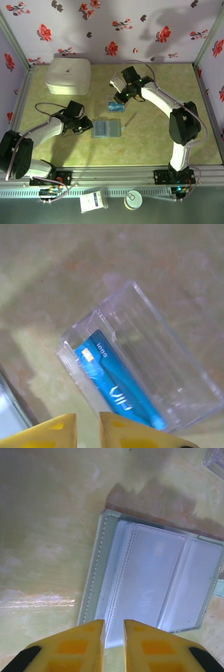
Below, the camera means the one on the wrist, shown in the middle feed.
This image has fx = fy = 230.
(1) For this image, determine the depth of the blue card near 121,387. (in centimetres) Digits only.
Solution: 17.9
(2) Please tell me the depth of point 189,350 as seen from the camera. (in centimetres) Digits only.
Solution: 22.2
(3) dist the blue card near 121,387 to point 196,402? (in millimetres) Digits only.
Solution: 79
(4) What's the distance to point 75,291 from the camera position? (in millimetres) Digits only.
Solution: 229
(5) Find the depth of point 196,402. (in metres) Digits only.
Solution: 0.217
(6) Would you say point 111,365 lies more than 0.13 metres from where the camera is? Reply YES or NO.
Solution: YES
